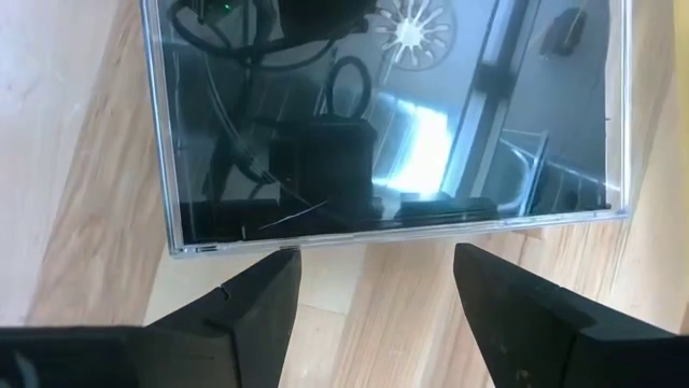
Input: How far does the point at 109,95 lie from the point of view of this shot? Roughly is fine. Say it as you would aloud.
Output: fifteen centimetres
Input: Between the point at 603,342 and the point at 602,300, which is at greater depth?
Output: the point at 602,300
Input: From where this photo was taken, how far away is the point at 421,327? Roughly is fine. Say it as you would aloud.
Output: seventeen centimetres
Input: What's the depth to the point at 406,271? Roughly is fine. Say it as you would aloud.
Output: seventeen centimetres
